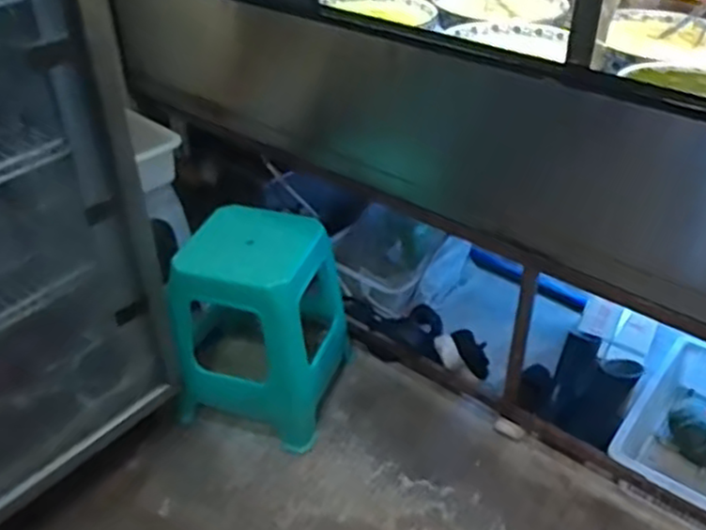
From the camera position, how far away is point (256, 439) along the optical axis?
65.53 inches

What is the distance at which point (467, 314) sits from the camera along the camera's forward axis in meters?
1.97

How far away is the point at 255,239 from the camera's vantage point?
5.348ft

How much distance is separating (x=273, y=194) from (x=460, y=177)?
1.809ft

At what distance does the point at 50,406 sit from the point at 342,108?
1.16 m

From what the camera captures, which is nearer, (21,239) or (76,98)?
(76,98)

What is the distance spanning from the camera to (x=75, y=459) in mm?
1450

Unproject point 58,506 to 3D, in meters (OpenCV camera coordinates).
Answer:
(-0.632, 0.517, 1.501)

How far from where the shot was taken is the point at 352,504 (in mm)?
1525

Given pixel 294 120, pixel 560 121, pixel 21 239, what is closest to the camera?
pixel 21 239

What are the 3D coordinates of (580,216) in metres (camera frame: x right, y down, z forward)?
(0.670, -0.142, 2.056)

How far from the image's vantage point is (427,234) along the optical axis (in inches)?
82.69

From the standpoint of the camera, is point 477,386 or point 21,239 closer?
point 21,239

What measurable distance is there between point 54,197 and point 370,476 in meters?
0.89

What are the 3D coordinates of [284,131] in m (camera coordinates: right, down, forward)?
(-0.206, -0.404, 2.111)

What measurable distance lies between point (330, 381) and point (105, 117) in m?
0.84

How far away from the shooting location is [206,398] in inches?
62.89

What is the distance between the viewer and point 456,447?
1.64 meters

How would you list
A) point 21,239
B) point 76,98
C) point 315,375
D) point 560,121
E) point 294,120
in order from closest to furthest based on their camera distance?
point 76,98
point 21,239
point 315,375
point 560,121
point 294,120

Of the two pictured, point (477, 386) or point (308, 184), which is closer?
point (477, 386)

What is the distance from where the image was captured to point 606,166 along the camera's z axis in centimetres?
202.6

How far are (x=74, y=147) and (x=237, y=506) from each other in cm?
81.8

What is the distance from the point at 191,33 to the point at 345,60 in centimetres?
42.6
